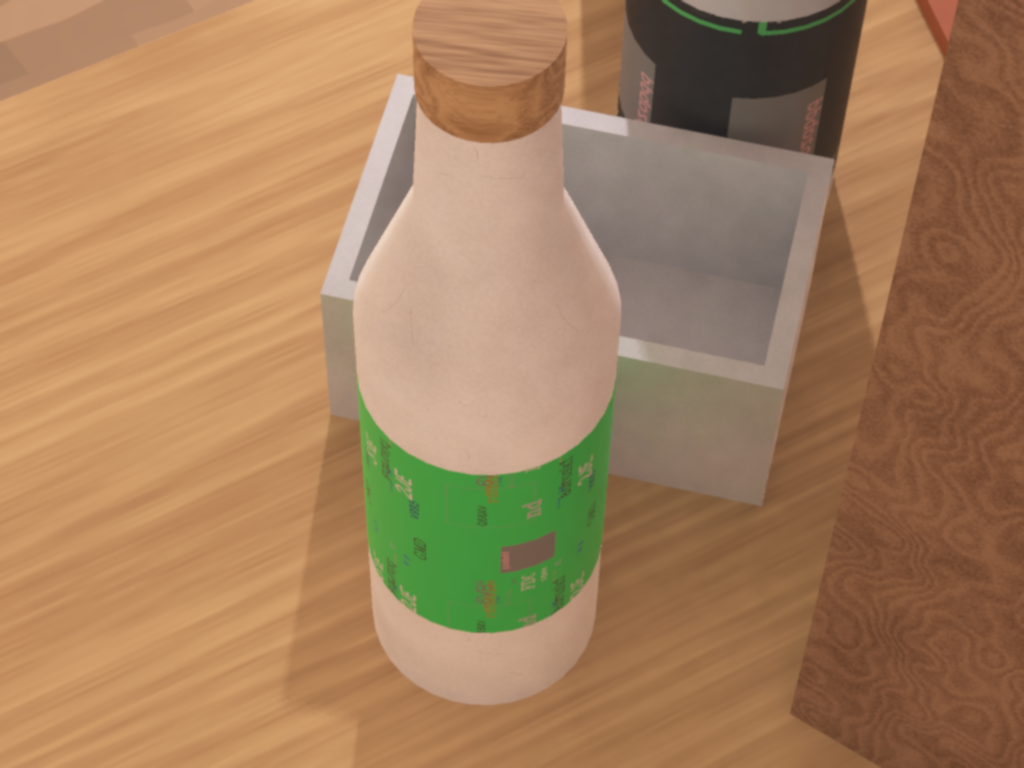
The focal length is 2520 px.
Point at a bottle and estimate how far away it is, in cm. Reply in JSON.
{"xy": [486, 370], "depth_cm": 54.0}
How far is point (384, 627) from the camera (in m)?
0.66
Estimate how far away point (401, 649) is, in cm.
65.5
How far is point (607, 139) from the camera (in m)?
0.70
